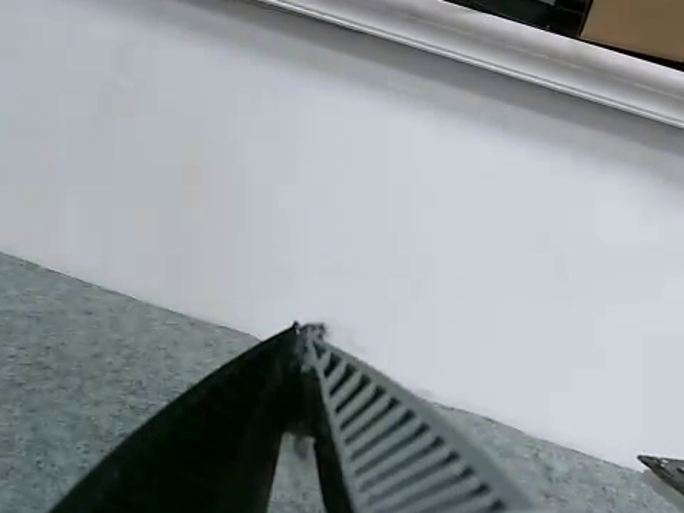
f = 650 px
The z-distance from the camera to point (78, 324) is 16.7 inches.
The camera depth at point (539, 434) is 18.9 inches.
The direct distance between the white wall located at (434, 168) and point (535, 387) works out to 6.9 inches.
Between point (32, 111) and point (575, 71), the more distant from the lens is point (32, 111).
